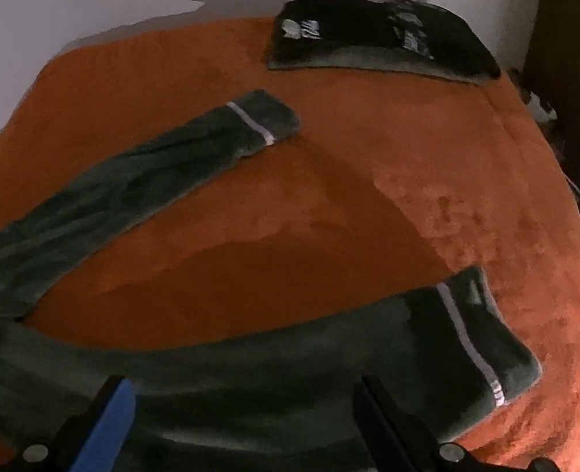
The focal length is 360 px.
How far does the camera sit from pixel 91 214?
20.86 inches

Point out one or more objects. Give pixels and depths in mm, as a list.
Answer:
- pants (244, 374): 379 mm
- orange bed (360, 218): 506 mm
- folded black garment (383, 41): 713 mm

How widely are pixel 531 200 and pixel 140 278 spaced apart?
63.9 centimetres

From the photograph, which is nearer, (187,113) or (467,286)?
(467,286)

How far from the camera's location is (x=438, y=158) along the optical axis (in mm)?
571

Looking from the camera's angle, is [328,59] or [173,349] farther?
[328,59]

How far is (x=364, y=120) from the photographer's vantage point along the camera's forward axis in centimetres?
63.1

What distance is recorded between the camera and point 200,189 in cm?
56.2

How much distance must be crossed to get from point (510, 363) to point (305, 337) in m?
0.257

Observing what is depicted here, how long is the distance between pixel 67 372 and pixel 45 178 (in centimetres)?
43.4

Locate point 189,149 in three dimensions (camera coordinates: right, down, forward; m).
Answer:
(-0.170, -0.155, 0.593)

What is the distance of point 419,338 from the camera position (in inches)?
15.28

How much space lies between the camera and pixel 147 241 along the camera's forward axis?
508 millimetres

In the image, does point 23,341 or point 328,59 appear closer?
point 23,341

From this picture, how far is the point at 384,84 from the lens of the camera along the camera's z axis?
695 mm

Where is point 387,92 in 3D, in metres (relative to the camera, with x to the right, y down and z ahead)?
(0.205, -0.296, 0.677)

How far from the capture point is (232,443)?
33.2 centimetres

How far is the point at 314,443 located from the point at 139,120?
2.205 feet
